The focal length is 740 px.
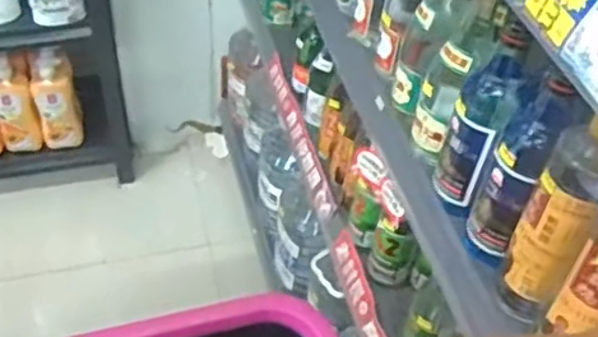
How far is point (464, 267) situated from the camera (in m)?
0.793

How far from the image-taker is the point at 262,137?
1.565 metres

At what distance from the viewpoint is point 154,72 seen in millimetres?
1808

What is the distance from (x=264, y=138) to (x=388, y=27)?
0.667m

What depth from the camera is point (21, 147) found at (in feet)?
5.748

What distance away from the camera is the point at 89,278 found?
1.739 metres

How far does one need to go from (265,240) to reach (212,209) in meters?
0.322

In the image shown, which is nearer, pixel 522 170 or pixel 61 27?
pixel 522 170

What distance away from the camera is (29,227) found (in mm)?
1867

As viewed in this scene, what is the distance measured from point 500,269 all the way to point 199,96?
4.172 ft

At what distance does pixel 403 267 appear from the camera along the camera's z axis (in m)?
1.128

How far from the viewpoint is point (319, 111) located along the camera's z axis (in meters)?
1.302

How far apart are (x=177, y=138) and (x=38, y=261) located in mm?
480

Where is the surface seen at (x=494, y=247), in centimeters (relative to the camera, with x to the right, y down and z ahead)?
(19.5, 7.8, 75.4)

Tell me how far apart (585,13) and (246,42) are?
1.241 metres

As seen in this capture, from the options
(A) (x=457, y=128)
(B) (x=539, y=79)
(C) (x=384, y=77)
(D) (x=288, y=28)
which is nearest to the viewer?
(B) (x=539, y=79)

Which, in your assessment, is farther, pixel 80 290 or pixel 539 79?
pixel 80 290

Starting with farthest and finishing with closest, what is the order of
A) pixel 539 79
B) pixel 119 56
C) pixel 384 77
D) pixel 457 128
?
pixel 119 56, pixel 384 77, pixel 457 128, pixel 539 79

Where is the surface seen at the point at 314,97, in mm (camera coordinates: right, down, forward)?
(27, -126, 1307)

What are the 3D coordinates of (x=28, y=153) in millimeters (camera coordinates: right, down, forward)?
(-666, -36, 1781)

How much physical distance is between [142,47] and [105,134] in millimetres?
252

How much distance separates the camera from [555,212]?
63.7 centimetres

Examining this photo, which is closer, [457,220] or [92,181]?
[457,220]
